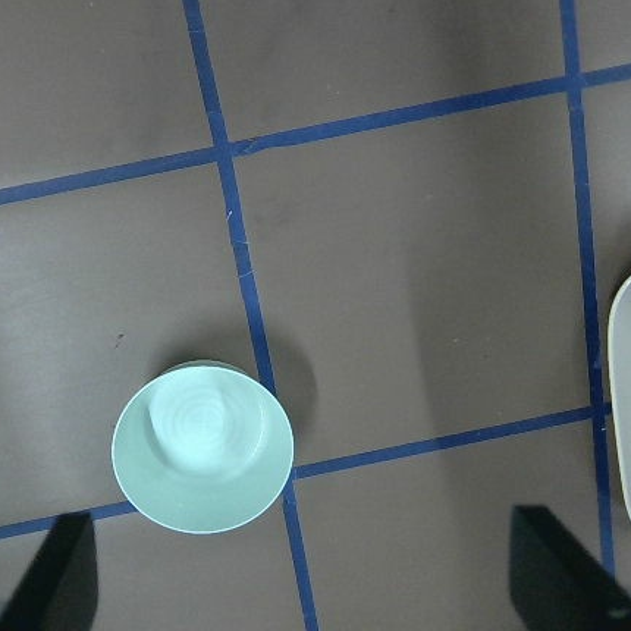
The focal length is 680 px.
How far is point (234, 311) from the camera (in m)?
0.47
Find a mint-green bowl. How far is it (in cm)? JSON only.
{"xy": [204, 439], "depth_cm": 48.7}
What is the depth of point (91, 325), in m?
0.47
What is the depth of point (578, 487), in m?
0.52
